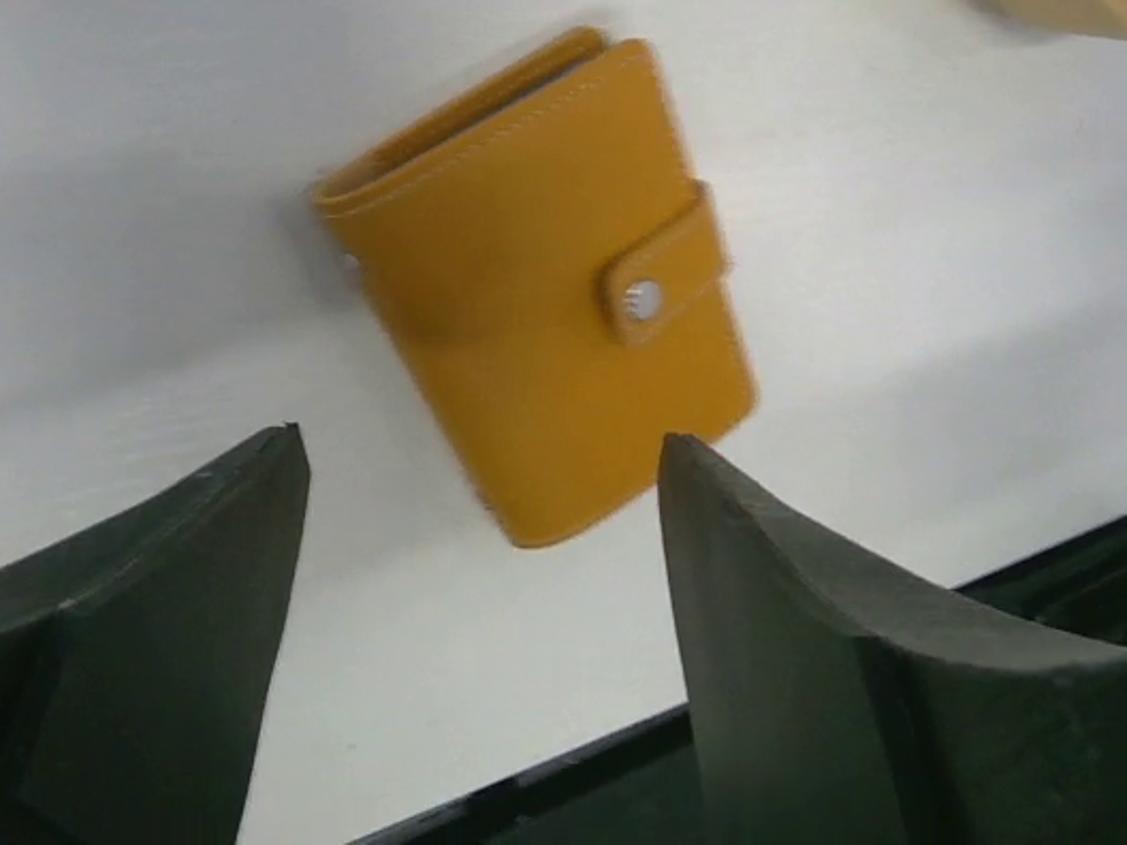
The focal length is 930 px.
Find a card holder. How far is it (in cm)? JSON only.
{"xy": [517, 216], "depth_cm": 19.1}
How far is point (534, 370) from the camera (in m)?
0.21
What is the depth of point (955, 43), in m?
0.26
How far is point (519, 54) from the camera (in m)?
0.20
